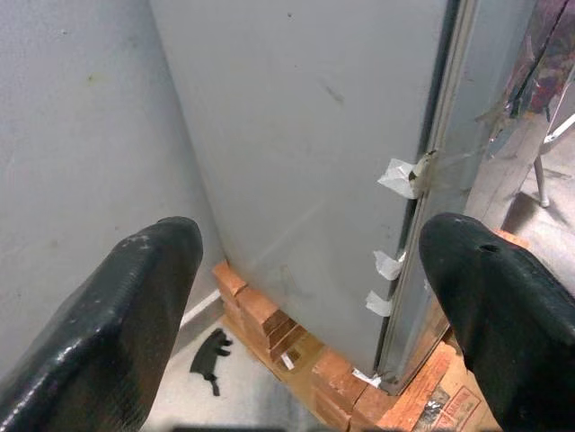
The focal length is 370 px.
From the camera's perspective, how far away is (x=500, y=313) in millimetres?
70

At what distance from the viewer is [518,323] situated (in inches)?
2.56

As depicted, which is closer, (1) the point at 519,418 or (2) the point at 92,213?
(1) the point at 519,418

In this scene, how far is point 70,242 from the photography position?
1.999 feet

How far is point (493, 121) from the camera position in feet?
0.863

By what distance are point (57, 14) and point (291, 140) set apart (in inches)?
13.53

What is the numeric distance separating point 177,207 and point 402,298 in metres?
0.478

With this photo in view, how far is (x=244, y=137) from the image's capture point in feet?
1.605

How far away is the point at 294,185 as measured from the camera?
1.540ft

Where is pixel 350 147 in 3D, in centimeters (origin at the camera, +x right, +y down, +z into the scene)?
(5.9, -6.7, 35.6)

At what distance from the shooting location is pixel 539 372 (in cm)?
6.1

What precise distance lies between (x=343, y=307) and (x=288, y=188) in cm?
20.7

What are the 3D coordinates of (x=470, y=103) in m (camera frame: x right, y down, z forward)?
(0.126, -0.078, 0.255)

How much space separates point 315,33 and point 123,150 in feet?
1.372

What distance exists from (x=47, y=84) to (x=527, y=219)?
1.314m

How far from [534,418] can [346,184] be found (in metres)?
0.336

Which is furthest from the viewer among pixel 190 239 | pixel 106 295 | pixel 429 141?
pixel 429 141

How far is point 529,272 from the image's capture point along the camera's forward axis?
0.218ft

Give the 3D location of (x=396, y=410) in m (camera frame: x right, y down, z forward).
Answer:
(0.185, 0.339, 0.636)

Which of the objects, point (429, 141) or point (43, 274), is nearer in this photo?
point (429, 141)

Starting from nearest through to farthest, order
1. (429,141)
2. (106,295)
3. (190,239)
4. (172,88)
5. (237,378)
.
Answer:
1. (106,295)
2. (190,239)
3. (429,141)
4. (172,88)
5. (237,378)

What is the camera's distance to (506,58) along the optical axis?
23.0 centimetres
